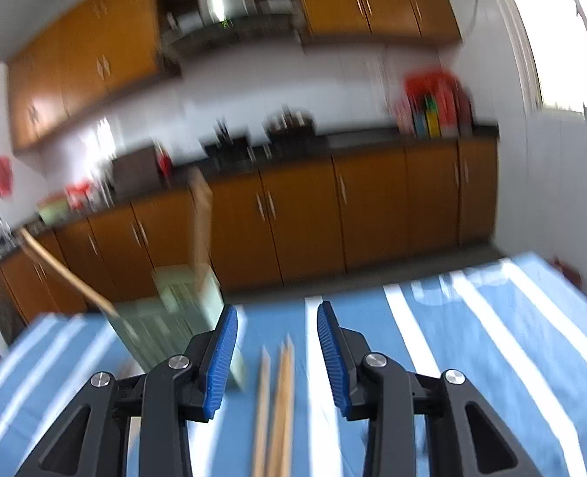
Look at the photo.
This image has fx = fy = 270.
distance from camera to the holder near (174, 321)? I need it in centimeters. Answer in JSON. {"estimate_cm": 24.7}
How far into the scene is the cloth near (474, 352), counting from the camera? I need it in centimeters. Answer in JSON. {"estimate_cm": 27.6}
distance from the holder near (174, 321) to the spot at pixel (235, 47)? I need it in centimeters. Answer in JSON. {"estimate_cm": 194.1}
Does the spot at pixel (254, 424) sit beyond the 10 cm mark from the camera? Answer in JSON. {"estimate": true}
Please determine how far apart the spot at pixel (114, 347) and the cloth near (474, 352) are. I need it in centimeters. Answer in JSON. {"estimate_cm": 58.7}
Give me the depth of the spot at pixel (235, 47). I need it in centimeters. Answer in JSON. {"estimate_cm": 152.0}
